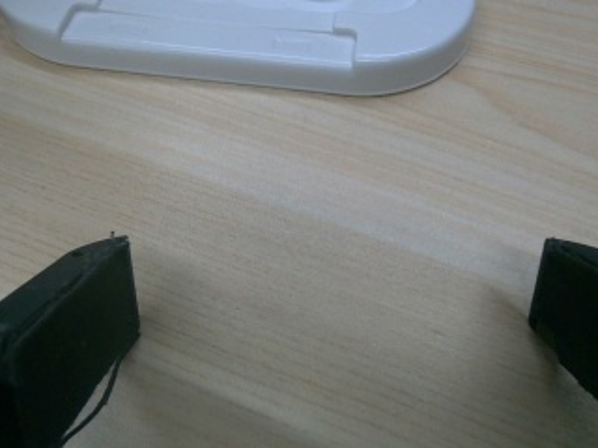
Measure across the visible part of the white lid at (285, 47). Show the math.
Actual size ≈ 14.6 cm
Opposite edges: (25, 47), (466, 47)
Size in the image = 466 - 25 = 441 px
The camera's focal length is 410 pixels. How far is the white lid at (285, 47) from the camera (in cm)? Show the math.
Depth = focal length * actual size / size in the image = 410 * 14.6 / 441 = 13.6 cm
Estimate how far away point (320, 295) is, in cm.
10.1
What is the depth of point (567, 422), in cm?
8.7
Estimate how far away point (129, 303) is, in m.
0.078
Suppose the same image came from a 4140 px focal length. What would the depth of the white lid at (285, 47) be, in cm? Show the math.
Depth = focal length * actual size / size in the image = 4140 * 14.6 / 441 = 137.1 cm
